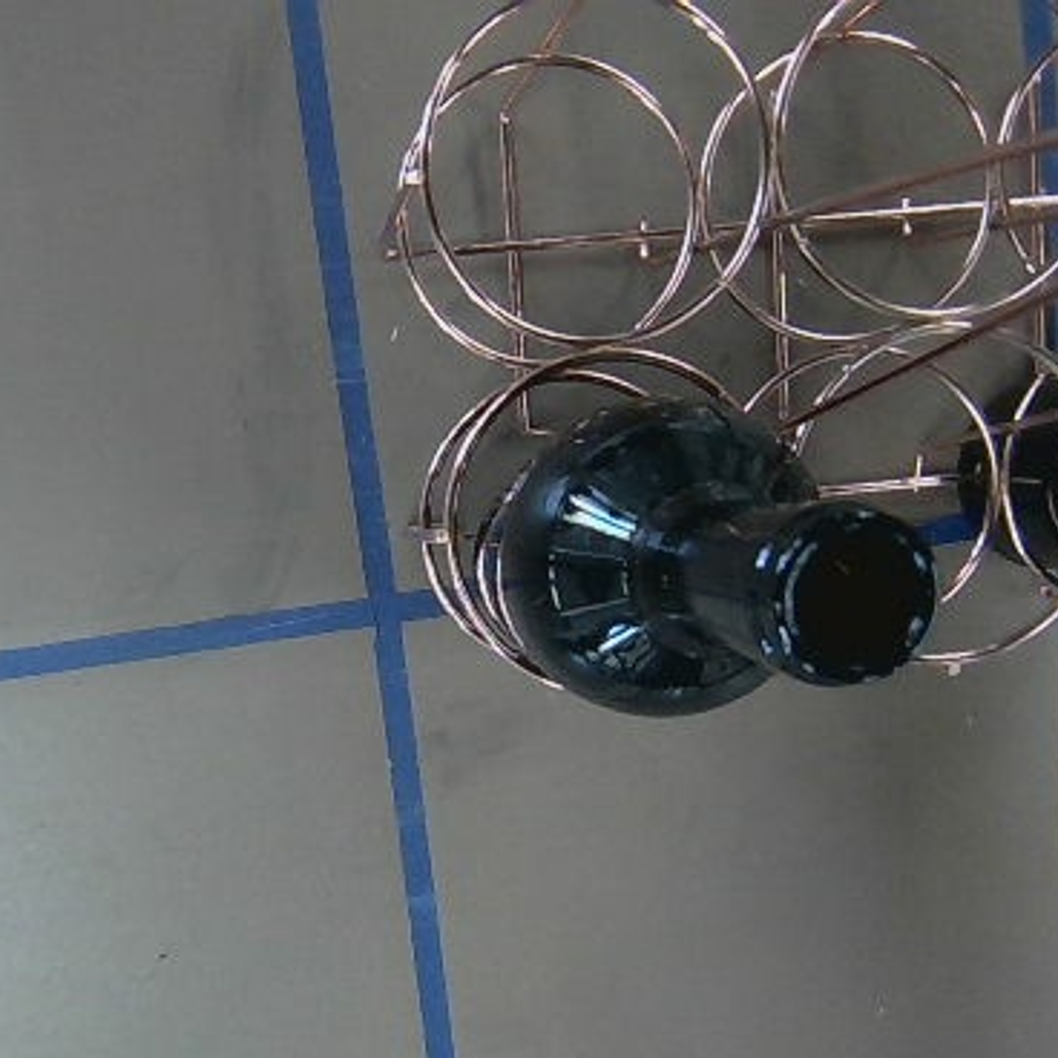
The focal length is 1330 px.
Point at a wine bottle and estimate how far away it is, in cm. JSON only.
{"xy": [674, 562], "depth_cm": 25.7}
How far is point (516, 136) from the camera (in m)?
0.429
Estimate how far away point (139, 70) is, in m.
0.420
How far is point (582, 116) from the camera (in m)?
0.428
